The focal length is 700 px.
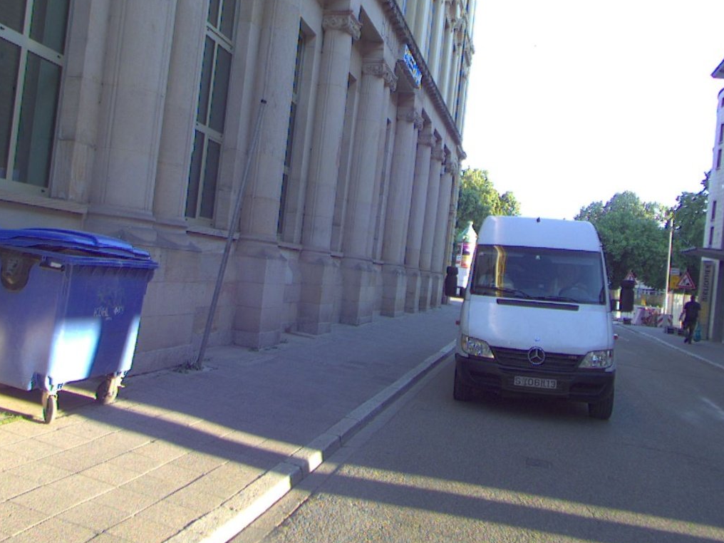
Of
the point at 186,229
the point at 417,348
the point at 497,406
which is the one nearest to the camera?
the point at 186,229

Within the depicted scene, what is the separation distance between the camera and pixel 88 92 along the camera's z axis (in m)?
6.73

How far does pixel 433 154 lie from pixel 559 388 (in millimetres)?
19508

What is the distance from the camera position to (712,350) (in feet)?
83.4

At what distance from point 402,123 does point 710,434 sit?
13.7 m

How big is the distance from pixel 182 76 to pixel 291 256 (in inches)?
221

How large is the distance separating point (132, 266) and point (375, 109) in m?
11.5

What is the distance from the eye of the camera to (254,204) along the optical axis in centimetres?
1039

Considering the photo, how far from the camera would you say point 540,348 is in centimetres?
823

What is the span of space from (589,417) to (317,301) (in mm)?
5773

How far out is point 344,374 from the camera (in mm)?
9581

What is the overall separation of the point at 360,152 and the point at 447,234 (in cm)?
1819

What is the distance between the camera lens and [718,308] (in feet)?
101

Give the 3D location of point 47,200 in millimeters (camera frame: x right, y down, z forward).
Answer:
(-2809, -606, 6093)

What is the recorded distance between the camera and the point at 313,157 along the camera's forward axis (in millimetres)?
13352

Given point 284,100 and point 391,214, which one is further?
point 391,214

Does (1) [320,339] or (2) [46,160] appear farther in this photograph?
(1) [320,339]

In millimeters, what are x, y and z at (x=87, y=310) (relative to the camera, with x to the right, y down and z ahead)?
(-2051, 277, 5121)

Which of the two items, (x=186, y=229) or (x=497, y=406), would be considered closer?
(x=186, y=229)

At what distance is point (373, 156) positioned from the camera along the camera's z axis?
642 inches

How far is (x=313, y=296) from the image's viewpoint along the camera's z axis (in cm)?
1320

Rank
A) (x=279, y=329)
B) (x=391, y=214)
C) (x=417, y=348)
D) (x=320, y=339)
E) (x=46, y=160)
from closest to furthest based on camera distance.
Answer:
1. (x=46, y=160)
2. (x=279, y=329)
3. (x=320, y=339)
4. (x=417, y=348)
5. (x=391, y=214)

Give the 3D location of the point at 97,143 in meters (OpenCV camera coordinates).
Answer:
(-2.65, -1.23, 6.85)
